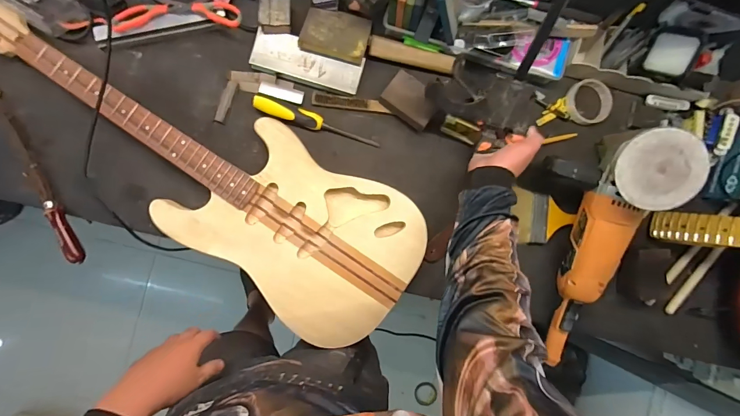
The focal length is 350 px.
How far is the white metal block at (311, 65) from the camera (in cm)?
65.0
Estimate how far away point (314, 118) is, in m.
0.64
